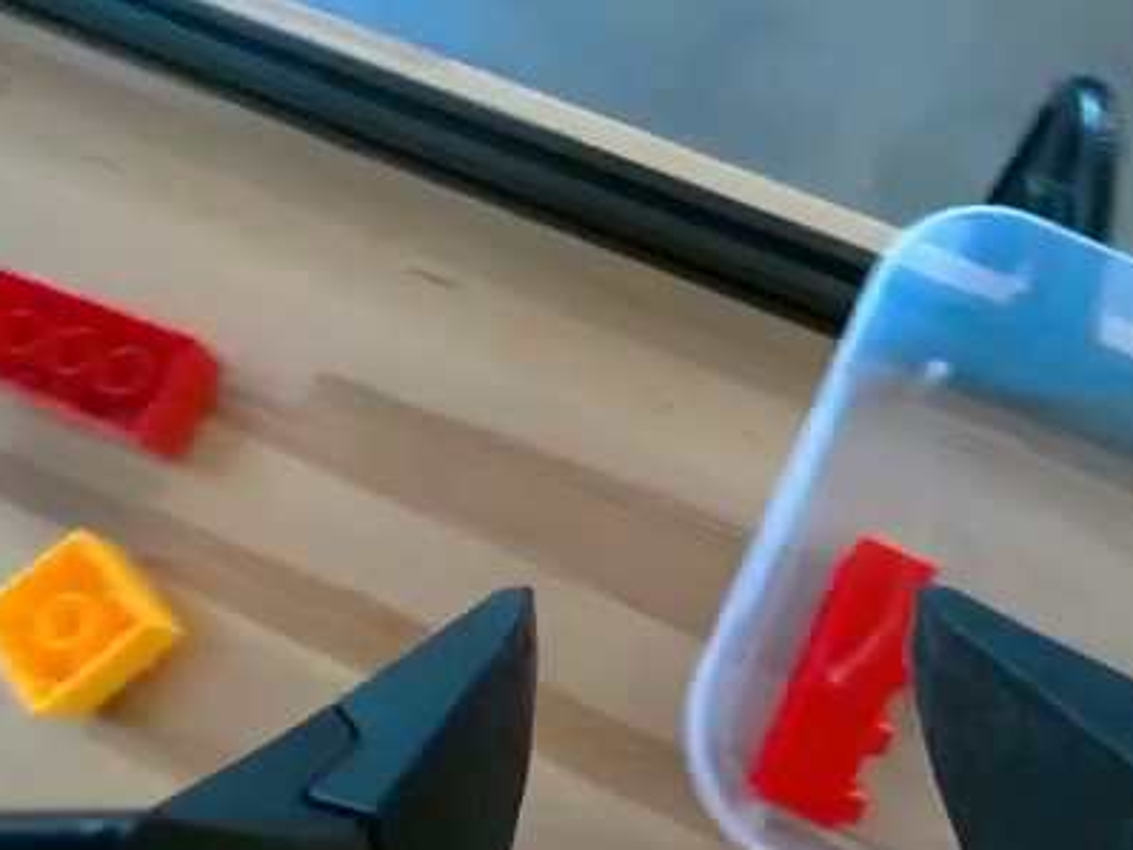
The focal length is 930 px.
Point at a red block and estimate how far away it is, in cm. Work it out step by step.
Position in the image: (124, 375)
Opposite edges: (60, 413), (104, 305)
Span in pixels = √((104 - 60)² + (413 - 305)²) = 117 px
True span ≈ 3.1 cm
Depth = focal length · true span / span in pixels = 930 · 3.1 / 117 = 24.6 cm
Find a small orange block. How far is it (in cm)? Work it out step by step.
Position in the image: (72, 626)
Opposite edges: (26, 567), (119, 686)
Span in pixels = √((119 - 26)² + (686 - 567)²) = 151 px
True span ≈ 3.7 cm
Depth = focal length · true span / span in pixels = 930 · 3.7 / 151 = 22.8 cm
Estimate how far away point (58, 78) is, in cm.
30.0
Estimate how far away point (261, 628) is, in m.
0.244
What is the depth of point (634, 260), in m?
0.281
